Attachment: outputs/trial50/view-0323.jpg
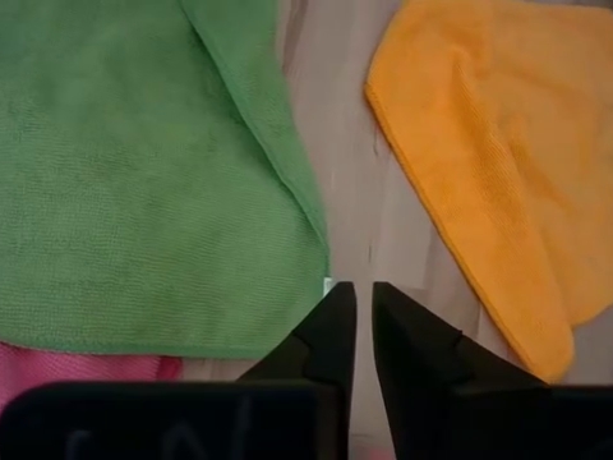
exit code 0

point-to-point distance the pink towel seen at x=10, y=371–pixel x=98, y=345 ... 3.5 cm.
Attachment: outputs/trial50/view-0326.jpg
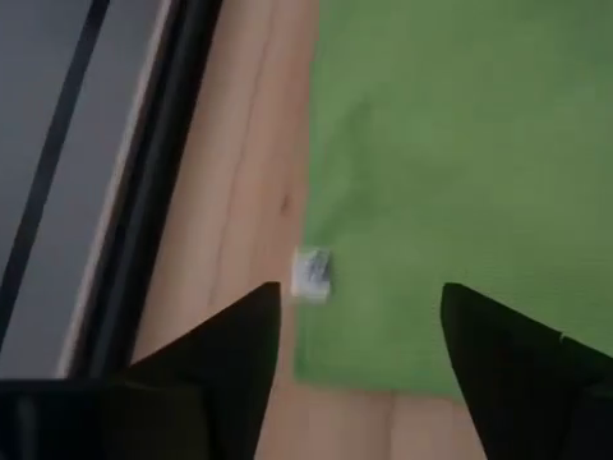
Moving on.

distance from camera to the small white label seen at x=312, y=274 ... 19.0 cm.
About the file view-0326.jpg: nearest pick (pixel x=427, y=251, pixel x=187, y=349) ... Pixel x=187, y=349.
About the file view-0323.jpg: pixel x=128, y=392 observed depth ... 3.6 cm.
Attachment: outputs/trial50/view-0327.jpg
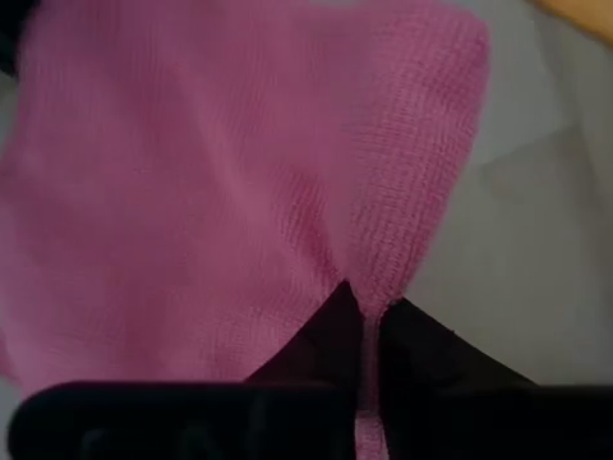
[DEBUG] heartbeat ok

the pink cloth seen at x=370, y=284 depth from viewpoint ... 9.9 cm.
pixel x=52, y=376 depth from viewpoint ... 14.2 cm.
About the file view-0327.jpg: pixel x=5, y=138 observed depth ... 14.3 cm.
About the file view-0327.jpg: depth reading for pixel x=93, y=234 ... 14.0 cm.
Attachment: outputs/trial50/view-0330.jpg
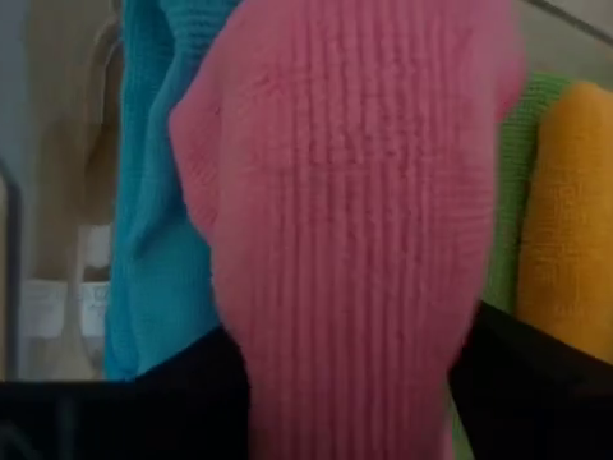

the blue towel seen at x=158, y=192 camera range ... 10.9 cm.
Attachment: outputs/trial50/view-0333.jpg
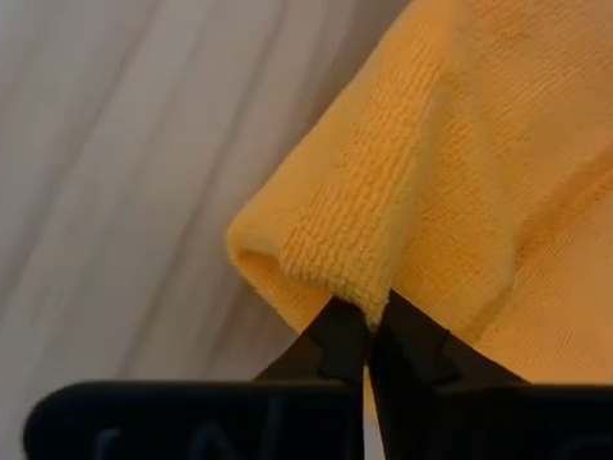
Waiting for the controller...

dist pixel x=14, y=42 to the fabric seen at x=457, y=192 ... 14.2 cm.
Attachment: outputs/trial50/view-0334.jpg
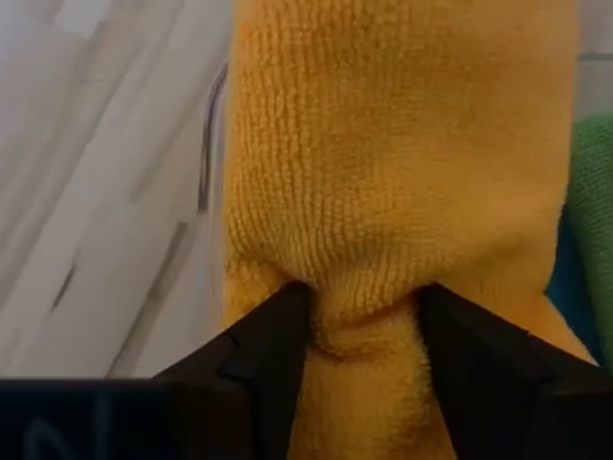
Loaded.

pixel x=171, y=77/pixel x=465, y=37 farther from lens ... Pixel x=171, y=77.
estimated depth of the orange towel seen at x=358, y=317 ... 9.8 cm.
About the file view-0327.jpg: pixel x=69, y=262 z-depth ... 14.0 cm.
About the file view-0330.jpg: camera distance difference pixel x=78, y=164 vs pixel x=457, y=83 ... 7.6 cm.
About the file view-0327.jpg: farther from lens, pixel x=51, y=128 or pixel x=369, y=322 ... Pixel x=51, y=128.
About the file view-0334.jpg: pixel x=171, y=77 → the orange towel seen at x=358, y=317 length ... 17.5 cm.
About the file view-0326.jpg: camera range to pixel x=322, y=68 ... 21.3 cm.
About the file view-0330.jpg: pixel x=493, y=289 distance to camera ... 12.2 cm.
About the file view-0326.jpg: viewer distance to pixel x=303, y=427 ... 17.6 cm.
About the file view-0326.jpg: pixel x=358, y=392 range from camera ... 17.3 cm.
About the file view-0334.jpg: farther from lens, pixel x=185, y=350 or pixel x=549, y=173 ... Pixel x=185, y=350.
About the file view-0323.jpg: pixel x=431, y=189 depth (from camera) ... 30.8 cm.
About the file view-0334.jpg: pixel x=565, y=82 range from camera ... 10.5 cm.
